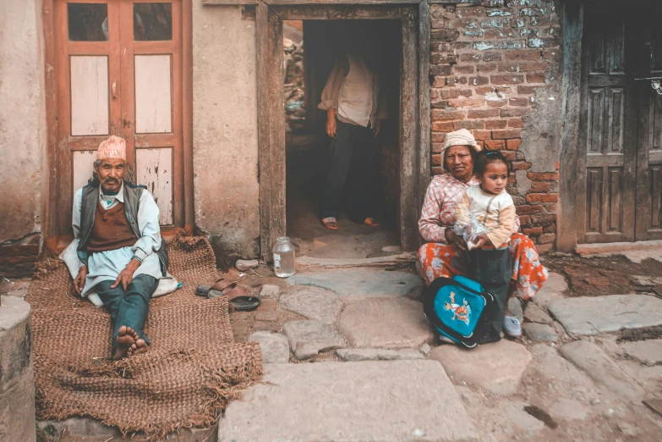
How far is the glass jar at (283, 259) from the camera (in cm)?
487.9
